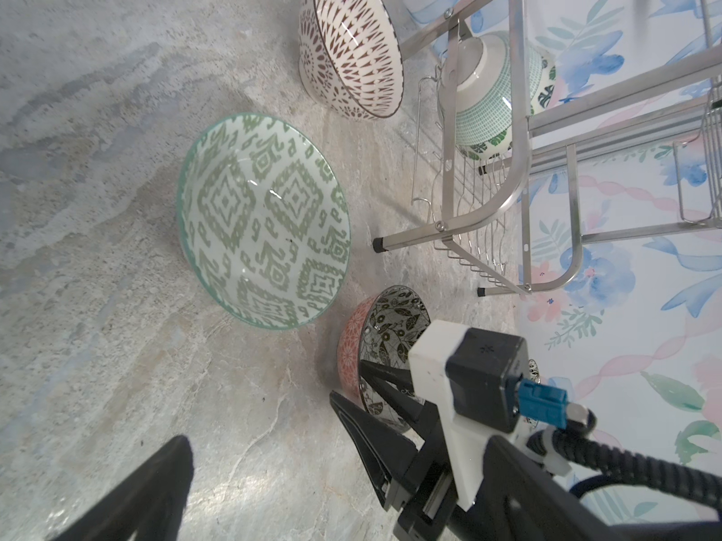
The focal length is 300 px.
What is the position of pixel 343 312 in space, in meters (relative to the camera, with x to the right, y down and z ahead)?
(-0.018, 0.039, 0.296)

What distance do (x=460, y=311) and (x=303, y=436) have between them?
340 millimetres

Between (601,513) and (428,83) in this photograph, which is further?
(601,513)

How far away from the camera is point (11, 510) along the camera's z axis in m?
0.122

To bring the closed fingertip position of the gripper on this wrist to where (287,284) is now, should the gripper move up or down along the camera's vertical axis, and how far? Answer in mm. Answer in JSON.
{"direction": "up", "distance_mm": 43}

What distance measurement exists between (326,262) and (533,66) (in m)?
0.290

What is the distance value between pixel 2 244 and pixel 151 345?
0.078 m

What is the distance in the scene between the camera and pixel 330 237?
230mm

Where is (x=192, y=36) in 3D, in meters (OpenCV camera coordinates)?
(-0.115, -0.149, 0.203)

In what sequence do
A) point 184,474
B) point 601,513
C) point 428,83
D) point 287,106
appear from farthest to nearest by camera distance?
point 601,513, point 428,83, point 287,106, point 184,474

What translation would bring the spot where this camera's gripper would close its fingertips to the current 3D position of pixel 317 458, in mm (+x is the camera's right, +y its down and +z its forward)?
(-31, 98, 163)

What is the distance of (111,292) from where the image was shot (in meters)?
0.156

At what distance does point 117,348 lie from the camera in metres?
0.156

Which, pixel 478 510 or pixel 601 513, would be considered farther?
pixel 601 513

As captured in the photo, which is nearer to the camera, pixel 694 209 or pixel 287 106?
pixel 287 106

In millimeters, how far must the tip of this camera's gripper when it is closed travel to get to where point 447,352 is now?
67

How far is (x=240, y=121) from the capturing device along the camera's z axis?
0.541 ft

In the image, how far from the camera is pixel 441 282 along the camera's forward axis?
45.9cm

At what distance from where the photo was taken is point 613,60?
0.574m

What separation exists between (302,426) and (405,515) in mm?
105

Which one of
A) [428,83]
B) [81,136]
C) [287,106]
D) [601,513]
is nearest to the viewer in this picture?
[81,136]

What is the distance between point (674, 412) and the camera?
62.2 centimetres

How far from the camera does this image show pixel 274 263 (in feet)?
0.740

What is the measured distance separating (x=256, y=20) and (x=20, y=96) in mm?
171

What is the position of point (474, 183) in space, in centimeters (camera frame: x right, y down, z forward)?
(20.9, -15.0, 58.4)

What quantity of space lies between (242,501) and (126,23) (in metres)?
0.293

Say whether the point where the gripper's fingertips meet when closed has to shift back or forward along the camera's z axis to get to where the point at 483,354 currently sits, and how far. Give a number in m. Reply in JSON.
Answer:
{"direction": "forward", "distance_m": 0.043}
